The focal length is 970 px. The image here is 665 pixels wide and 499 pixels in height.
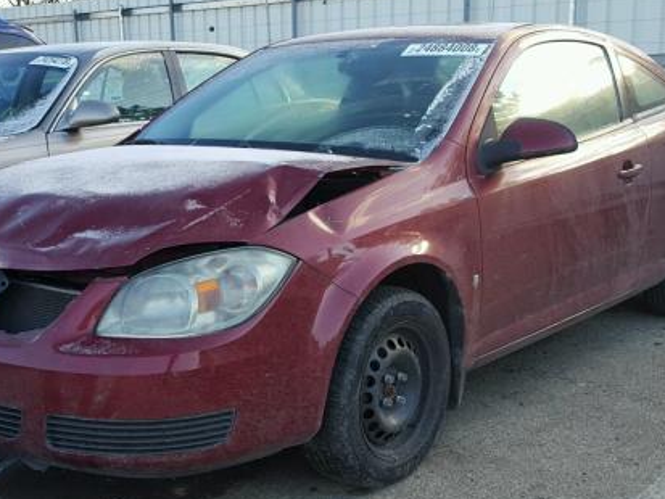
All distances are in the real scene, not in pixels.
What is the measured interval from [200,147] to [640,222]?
2112mm

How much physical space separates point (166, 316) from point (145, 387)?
210 mm

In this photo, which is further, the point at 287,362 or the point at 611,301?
the point at 611,301

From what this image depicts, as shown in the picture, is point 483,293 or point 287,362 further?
point 483,293

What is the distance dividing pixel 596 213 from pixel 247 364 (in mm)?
2067

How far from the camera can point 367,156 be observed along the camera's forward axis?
3.54m

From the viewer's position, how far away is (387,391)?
322 centimetres

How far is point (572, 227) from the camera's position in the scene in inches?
159

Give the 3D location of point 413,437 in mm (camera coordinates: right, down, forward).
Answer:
(279, 651, 3354)

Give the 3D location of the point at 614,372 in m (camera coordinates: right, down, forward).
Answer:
(1.31, 0.57, 4.55)

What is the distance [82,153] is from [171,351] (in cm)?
140

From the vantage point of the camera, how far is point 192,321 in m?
2.70

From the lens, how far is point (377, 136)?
3.68m

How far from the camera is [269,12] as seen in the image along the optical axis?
14744 millimetres

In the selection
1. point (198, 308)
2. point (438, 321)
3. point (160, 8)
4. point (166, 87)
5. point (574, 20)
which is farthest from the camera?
point (160, 8)

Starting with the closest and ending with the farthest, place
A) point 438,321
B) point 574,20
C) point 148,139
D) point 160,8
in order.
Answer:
1. point 438,321
2. point 148,139
3. point 574,20
4. point 160,8

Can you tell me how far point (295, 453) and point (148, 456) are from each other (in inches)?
35.9

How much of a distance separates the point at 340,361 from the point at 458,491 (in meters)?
0.67

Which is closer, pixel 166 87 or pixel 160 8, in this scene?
pixel 166 87

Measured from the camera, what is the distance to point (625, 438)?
375cm

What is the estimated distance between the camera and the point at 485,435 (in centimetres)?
378

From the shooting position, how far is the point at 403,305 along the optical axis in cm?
317

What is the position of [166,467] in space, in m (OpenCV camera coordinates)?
(-0.47, 0.62, 2.72)
